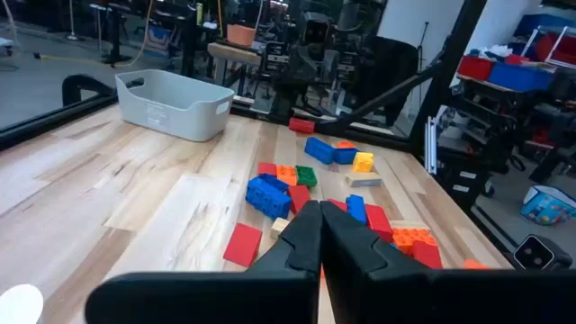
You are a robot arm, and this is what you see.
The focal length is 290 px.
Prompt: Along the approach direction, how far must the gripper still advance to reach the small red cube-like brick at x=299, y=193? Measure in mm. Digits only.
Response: 223

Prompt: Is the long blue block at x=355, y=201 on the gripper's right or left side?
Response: right

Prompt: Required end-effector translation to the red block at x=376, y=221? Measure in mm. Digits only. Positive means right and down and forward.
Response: [+89, +123, +199]

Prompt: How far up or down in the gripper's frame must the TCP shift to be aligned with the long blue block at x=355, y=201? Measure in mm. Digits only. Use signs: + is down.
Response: +113

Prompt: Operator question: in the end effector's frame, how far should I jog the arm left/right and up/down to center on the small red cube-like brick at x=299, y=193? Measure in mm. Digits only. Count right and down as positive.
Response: [-1, +98]

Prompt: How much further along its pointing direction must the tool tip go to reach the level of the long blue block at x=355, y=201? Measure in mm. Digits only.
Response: 232

